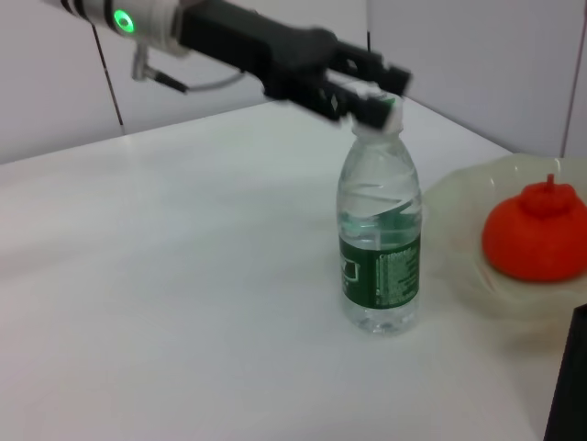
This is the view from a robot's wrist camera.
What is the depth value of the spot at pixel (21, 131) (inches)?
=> 30.6 inches from the camera.
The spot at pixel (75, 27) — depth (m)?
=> Roughly 0.743 metres.
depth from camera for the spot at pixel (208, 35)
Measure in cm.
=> It's roughly 40.1 centimetres from the lens.
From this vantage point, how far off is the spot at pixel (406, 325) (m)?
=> Around 0.432 metres.
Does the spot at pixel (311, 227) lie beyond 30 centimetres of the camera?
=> Yes
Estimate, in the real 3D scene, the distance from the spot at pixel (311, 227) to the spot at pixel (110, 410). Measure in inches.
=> The distance is about 10.3 inches.
